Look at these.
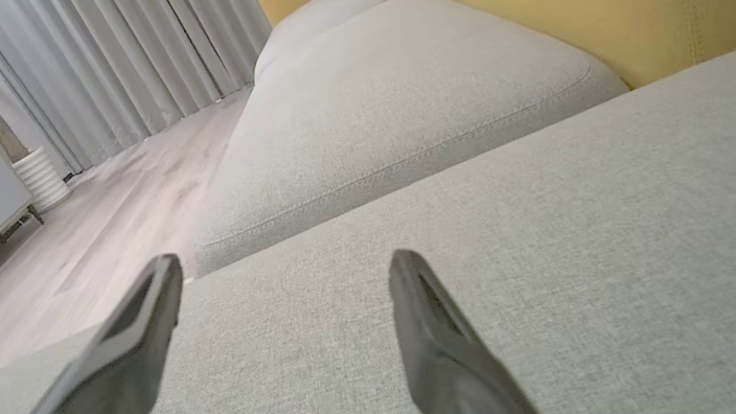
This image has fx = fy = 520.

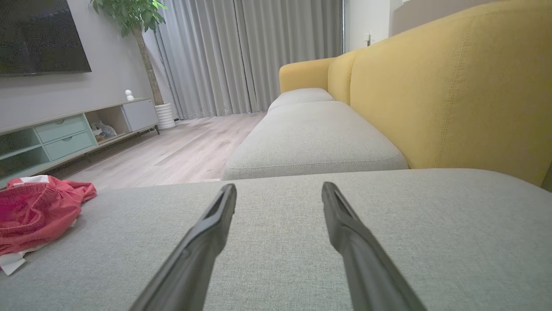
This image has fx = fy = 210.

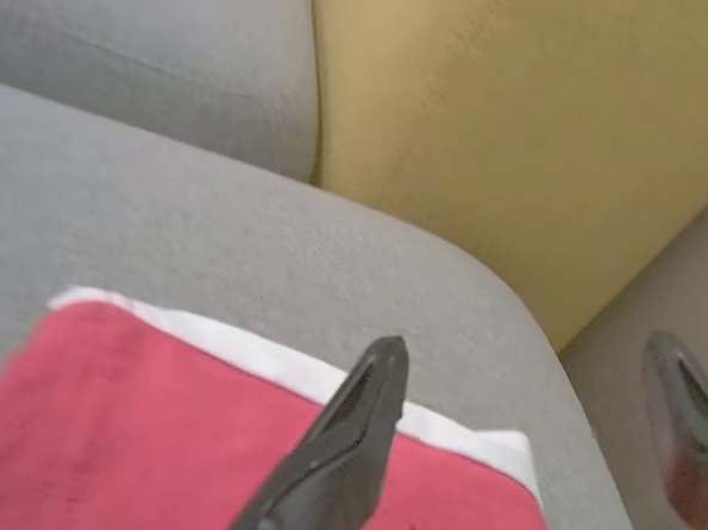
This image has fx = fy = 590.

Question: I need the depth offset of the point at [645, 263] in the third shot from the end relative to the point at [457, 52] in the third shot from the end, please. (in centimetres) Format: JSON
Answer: {"result_cm": -50.4}

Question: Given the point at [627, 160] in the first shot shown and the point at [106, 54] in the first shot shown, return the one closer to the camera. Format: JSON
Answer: {"result": "point at [627, 160] in the first shot shown"}

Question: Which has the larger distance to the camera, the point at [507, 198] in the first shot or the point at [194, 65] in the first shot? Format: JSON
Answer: {"result": "point at [194, 65] in the first shot"}

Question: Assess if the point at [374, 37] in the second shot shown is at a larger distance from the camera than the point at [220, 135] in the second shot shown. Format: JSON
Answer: {"result": false}

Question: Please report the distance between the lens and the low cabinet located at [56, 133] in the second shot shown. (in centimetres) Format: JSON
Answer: {"result_cm": 168.3}

